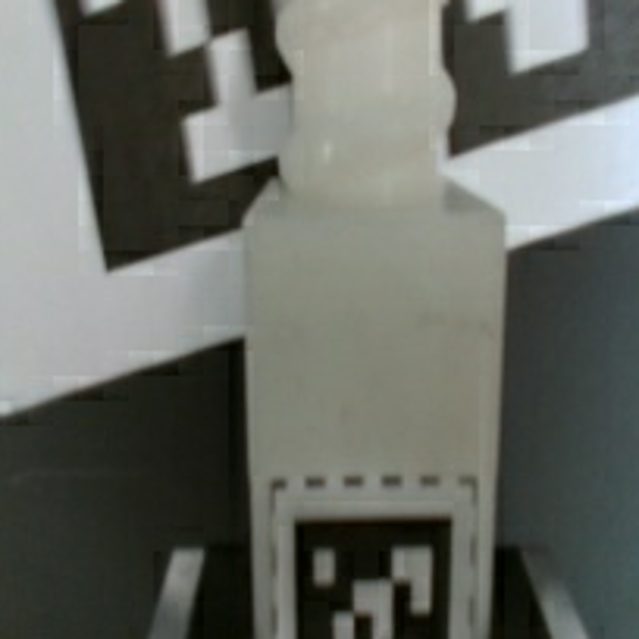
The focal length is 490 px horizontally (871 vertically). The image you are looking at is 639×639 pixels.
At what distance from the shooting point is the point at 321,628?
0.224 ft

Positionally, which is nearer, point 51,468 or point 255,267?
point 255,267

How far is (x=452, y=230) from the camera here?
60 millimetres

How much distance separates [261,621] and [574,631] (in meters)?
0.045

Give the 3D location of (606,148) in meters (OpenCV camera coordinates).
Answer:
(0.049, -0.017, 0.084)

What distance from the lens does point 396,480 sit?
6.5 cm

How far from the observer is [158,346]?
0.091m

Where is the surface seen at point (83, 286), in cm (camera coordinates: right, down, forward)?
(-4.2, -0.3, 9.0)

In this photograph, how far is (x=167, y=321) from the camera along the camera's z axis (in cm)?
9.1

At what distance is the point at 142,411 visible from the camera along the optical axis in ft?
0.308

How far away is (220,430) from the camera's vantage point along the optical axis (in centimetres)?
9.4

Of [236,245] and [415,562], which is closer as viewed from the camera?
[415,562]

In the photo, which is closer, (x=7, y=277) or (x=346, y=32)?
(x=346, y=32)

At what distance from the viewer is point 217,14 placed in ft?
0.268

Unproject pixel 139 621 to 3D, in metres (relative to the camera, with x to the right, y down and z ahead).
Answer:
(-0.036, 0.034, 0.101)

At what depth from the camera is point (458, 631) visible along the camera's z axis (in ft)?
0.221

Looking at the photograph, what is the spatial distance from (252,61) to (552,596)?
67mm

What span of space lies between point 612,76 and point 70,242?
94 mm

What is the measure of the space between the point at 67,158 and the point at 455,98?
66 mm

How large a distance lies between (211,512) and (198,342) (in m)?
0.020

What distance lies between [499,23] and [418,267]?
0.117ft
